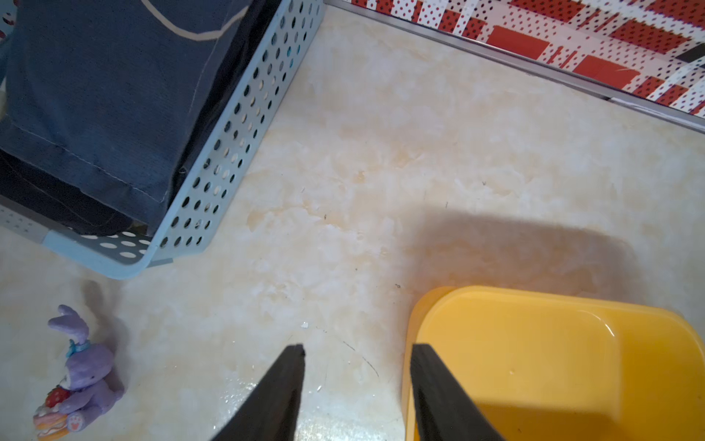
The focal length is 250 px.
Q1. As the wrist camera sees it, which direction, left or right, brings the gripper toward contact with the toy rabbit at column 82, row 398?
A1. left

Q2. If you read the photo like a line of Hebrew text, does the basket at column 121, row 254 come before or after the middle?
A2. after

